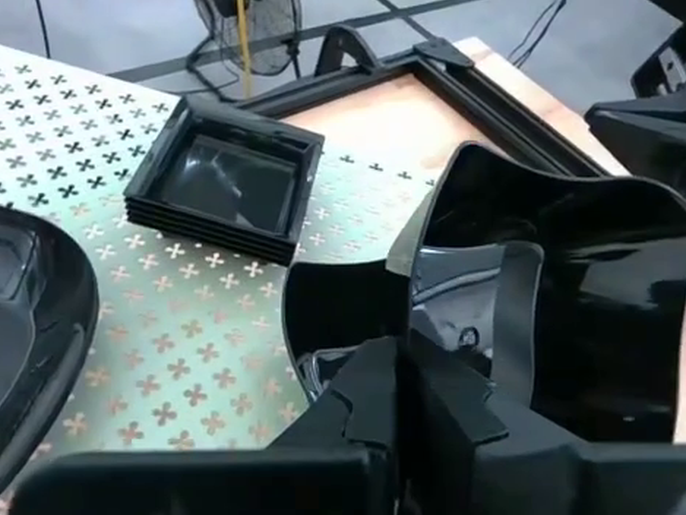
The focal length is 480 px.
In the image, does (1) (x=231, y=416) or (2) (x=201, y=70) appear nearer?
(1) (x=231, y=416)

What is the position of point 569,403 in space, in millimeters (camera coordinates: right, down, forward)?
(63, 41, 130)

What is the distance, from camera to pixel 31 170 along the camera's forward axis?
0.195 meters

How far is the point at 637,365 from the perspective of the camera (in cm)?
12.7

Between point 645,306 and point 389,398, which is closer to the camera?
point 389,398

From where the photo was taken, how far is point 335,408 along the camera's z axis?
6.8 centimetres

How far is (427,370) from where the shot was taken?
0.082 metres

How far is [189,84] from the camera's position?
1.829 metres

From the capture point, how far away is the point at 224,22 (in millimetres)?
1650

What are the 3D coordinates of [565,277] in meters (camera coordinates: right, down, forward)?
(0.063, 0.006, 0.133)

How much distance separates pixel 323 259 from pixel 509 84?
1.766 ft

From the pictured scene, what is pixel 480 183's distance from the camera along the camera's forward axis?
120mm

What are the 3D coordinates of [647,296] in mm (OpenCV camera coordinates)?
(82, 10, 126)

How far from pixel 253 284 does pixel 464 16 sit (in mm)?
2994

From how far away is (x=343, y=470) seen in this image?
0.114ft

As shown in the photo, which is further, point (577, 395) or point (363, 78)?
point (363, 78)

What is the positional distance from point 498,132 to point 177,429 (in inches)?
19.63

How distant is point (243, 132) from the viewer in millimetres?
200

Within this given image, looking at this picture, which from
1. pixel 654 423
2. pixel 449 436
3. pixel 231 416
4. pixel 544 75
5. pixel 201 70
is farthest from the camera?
pixel 544 75

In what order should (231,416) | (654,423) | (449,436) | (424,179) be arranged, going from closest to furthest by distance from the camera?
(449,436), (654,423), (231,416), (424,179)

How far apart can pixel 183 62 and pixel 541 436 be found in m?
2.119

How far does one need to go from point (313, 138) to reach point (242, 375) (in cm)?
10.3

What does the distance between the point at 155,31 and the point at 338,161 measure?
2092 mm
